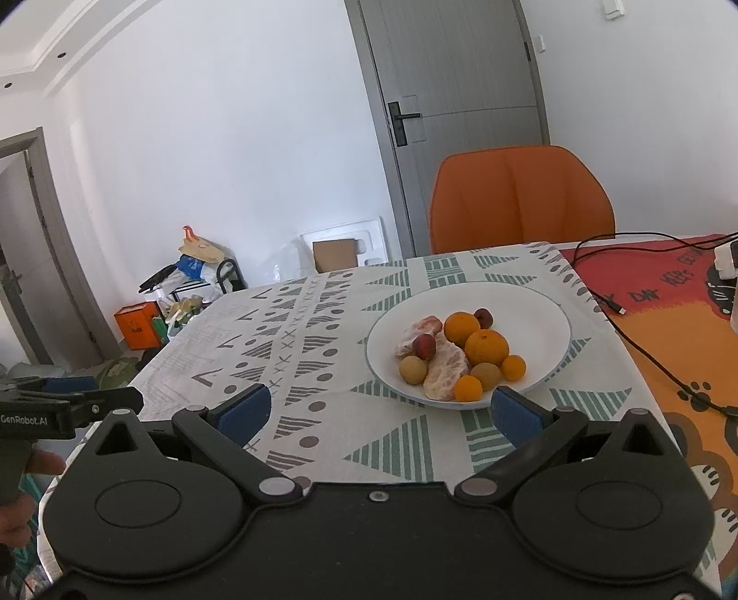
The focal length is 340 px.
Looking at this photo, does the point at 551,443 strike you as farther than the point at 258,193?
No

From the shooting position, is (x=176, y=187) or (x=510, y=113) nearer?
(x=510, y=113)

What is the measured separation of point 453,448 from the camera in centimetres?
25.5

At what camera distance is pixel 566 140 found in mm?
1280

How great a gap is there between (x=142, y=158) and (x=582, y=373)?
244.8 cm

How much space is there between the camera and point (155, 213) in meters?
1.867

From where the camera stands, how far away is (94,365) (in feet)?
7.213

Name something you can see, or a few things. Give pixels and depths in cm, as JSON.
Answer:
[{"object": "shallow white bowl", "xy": [544, 323], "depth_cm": 32.8}]

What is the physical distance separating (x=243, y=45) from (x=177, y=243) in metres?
1.299

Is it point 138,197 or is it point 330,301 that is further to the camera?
point 138,197

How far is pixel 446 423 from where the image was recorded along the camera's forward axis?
10.96 inches

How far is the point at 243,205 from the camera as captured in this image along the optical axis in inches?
71.53

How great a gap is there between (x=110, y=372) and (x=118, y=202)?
51.01 inches

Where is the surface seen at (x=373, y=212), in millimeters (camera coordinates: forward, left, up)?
(1775, 31, 488)

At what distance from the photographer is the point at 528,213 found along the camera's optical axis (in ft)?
2.584

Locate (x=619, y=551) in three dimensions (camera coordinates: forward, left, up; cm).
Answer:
(3.2, -3.6, -3.7)

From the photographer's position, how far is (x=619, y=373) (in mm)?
258

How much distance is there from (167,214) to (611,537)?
7.827 ft
